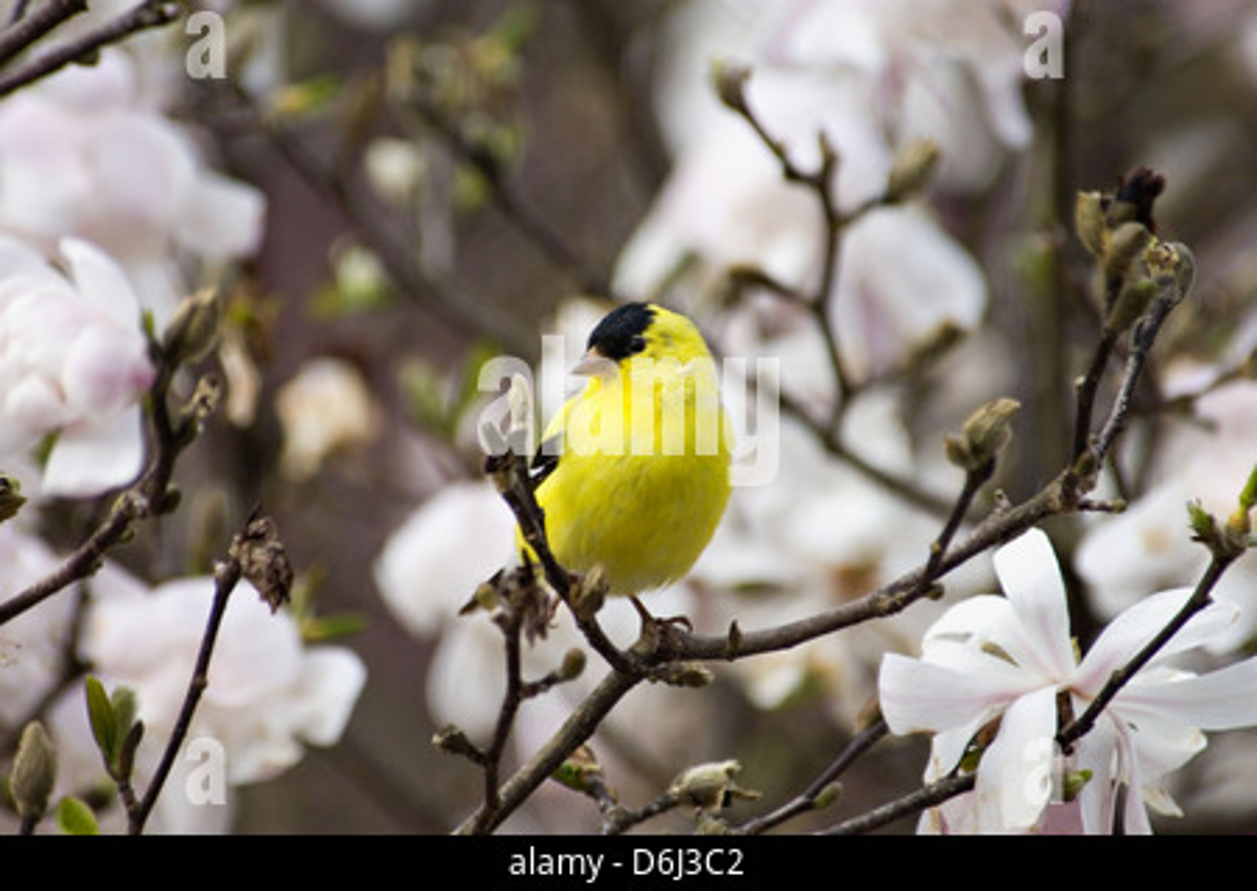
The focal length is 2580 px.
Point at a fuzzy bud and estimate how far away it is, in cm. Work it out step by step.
Position in the image: (710, 786)
Edges: (669, 789), (755, 791)
Apparent size = √((755 - 669)² + (791 - 789)²) = 86 px
Real size ≈ 2.3 cm
Depth = focal length · real size / apparent size = 2580 · 2.3 / 86 = 69.0 cm
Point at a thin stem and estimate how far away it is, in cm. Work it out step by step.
Position in the image: (191, 694)
Edges: (138, 833), (236, 560)
Apparent size = √((236 - 138)² + (833 - 560)²) = 290 px
Real size ≈ 7.5 cm
Depth = focal length · real size / apparent size = 2580 · 7.5 / 290 = 66.7 cm
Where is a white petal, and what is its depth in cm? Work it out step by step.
Position in the image: (939, 694)
Edges: (881, 694), (1020, 691)
Apparent size = √((1020 - 881)² + (694 - 691)²) = 139 px
Real size ≈ 3.6 cm
Depth = focal length · real size / apparent size = 2580 · 3.6 / 139 = 66.8 cm
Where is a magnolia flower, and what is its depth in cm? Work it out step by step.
Position in the image: (241, 671)
Edges: (90, 610), (344, 724)
Apparent size = √((344 - 90)² + (724 - 610)²) = 278 px
Real size ≈ 8.8 cm
Depth = focal length · real size / apparent size = 2580 · 8.8 / 278 = 81.7 cm
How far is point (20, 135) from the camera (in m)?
0.89
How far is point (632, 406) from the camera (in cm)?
72.9
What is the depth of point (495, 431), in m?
0.61
